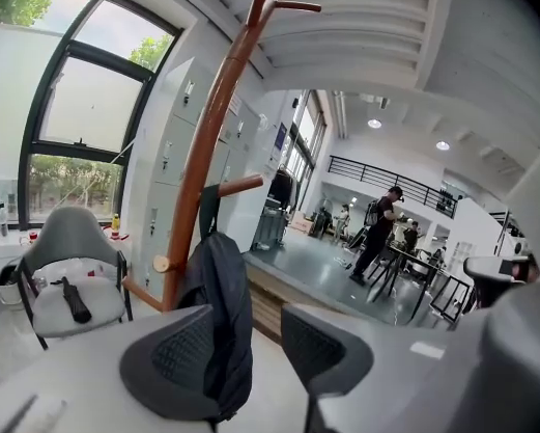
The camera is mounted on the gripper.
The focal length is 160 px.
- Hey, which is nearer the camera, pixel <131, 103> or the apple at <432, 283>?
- not in the image
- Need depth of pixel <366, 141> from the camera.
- roughly 5.8 metres
